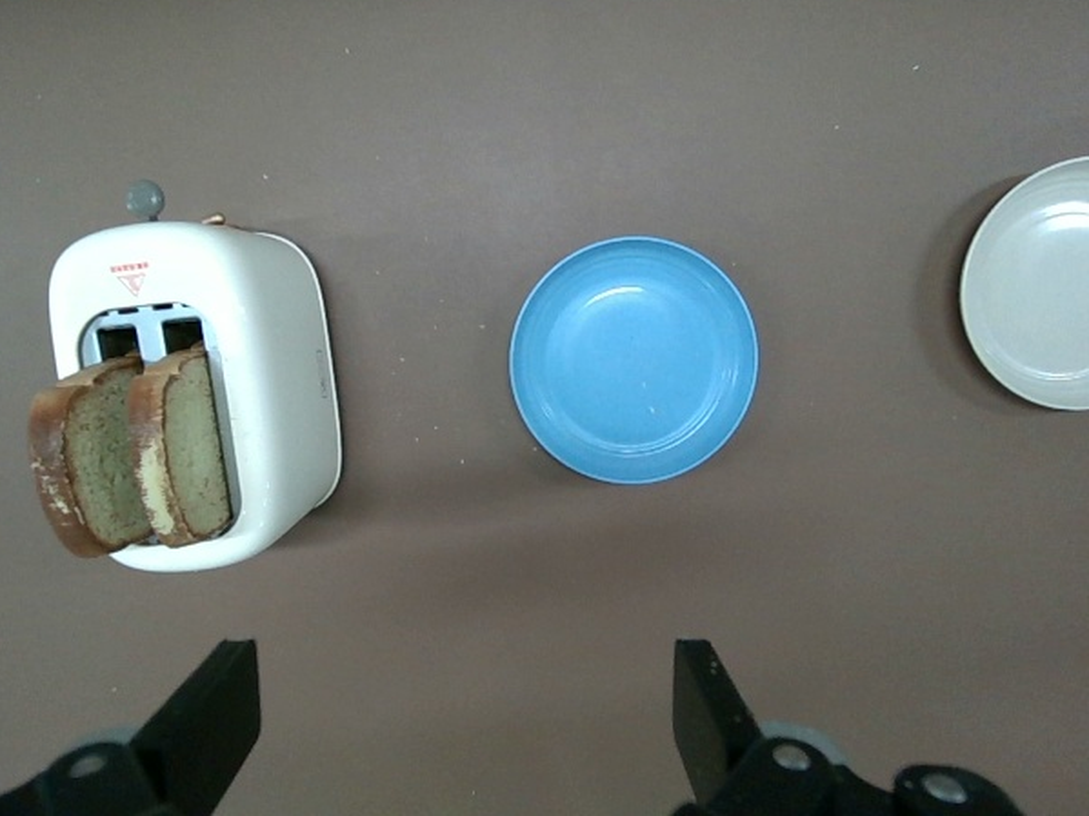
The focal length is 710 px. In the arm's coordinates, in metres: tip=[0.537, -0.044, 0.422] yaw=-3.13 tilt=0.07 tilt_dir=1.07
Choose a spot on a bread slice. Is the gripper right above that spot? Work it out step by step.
Bread slice: pixel (80, 460)
Spot straight below the gripper: (518, 388)
Offset right in the picture ≈ -0.228 m
Offset up in the picture ≈ -0.003 m
Picture right, in the arm's axes = (cos(yaw), sin(yaw)) = (cos(-3.13), sin(-3.13)) = (-1.000, -0.012)
Picture up, in the arm's axes = (-sin(yaw), cos(yaw)) = (0.012, -1.000)
Move = offset right × picture right + offset up × picture up = -0.228 × (-1.000, -0.012) + (-0.003) × (0.012, -1.000) = (0.228, 0.006) m
New position = tip + move = (0.537, -0.044) + (0.228, 0.006) = (0.765, -0.038) m
Length of the move = √(0.228² + 0.006²) = 0.228 m
Lined up (within 0.02 m)? 0.228 ≥ 0.02, so no
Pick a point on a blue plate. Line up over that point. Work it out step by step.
Blue plate: pixel (635, 342)
Spot straight below the gripper: (518, 388)
Offset right in the picture ≈ 0.095 m
Offset up in the picture ≈ 0.034 m
Picture right, in the arm's axes = (cos(yaw), sin(yaw)) = (cos(-3.13), sin(-3.13)) = (-1.000, -0.012)
Picture up, in the arm's axes = (-sin(yaw), cos(yaw)) = (0.012, -1.000)
Move = offset right × picture right + offset up × picture up = 0.095 × (-1.000, -0.012) + 0.034 × (0.012, -1.000) = (-0.095, -0.035) m
New position = tip + move = (0.537, -0.044) + (-0.095, -0.035) = (0.442, -0.079) m
Length of the move = √((-0.095)² + (-0.035)²) = 0.101 m
Already lined up (within 0.02 m)? 0.101 ≥ 0.02, so no
